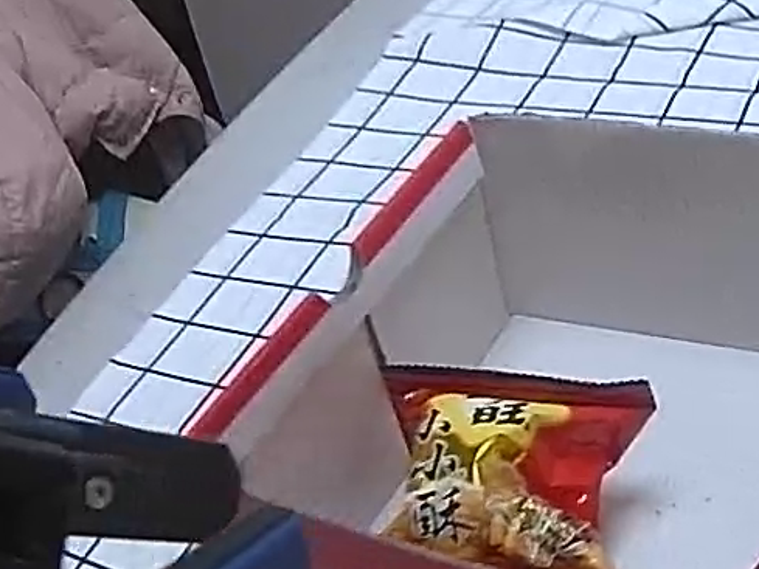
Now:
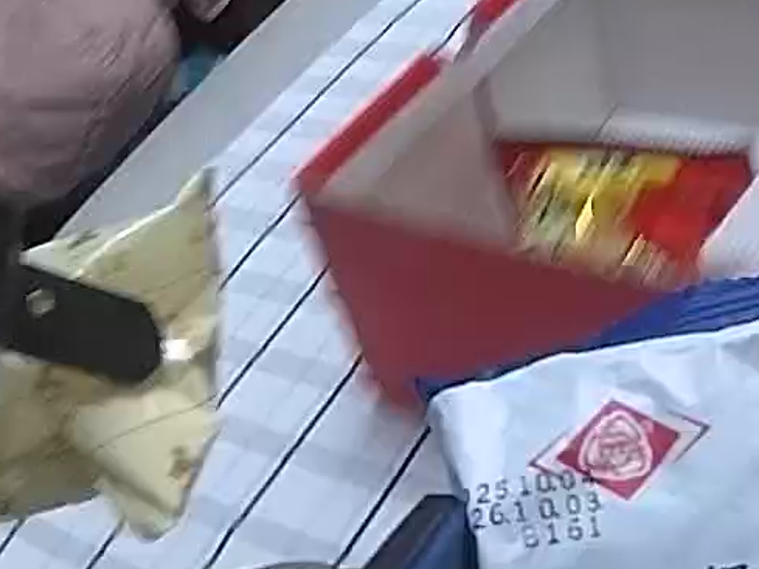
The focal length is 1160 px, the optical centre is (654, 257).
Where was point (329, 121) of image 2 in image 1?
[224, 334]
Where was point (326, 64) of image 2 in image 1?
[227, 247]
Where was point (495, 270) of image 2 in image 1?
[379, 563]
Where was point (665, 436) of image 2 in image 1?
out of view
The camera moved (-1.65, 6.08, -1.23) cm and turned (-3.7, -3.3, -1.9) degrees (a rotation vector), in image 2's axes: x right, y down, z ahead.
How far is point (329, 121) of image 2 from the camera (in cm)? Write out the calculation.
In image 1: (224, 334)
Lens distortion: too large to triangulate
Depth by eye ≈ 60.2 cm
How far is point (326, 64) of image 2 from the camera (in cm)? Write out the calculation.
In image 1: (227, 247)
Lens distortion: too large to triangulate
Depth by eye ≈ 65.1 cm
